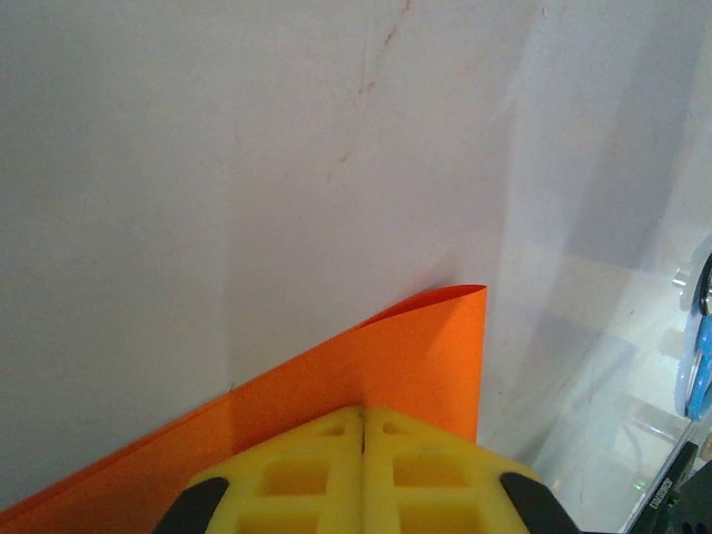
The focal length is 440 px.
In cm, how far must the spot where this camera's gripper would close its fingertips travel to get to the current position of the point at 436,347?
2.4

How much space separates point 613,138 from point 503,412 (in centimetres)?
9.6

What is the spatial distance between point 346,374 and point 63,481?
0.047 meters

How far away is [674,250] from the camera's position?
229 mm

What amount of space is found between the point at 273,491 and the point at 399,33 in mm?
78

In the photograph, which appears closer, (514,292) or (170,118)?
(170,118)

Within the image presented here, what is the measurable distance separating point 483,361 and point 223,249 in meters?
0.086

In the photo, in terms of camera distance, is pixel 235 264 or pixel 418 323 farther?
pixel 418 323

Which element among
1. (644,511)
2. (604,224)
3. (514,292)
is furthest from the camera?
(644,511)

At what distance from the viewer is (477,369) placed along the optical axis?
113 mm

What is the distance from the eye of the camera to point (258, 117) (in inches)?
2.46

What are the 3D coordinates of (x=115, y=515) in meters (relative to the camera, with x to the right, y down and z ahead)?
(-0.035, 0.036, 0.063)

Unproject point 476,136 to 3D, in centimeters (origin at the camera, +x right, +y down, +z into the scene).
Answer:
(2.6, -2.8, 9.5)

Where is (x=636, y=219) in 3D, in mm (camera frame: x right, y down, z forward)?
(114, -19, 177)

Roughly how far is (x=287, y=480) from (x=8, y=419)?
40mm

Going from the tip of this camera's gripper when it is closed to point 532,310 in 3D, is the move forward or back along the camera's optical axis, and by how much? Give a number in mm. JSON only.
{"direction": "forward", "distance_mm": 42}

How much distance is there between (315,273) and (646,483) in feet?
1.399

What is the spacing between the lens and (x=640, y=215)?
17.8cm

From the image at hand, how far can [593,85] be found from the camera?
124 millimetres

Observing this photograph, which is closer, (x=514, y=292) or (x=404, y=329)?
(x=404, y=329)

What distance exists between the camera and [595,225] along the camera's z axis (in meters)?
0.151

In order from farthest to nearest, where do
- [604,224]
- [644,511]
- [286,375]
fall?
[644,511] → [604,224] → [286,375]

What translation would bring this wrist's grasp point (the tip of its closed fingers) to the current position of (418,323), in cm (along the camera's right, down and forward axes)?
(1.2, -2.3, 0.1)

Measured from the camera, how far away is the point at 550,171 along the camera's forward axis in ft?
0.396

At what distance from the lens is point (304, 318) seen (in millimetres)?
78

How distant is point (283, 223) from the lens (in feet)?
0.228

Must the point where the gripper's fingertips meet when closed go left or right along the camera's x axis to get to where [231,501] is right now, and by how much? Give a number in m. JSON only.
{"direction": "left", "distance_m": 0.018}
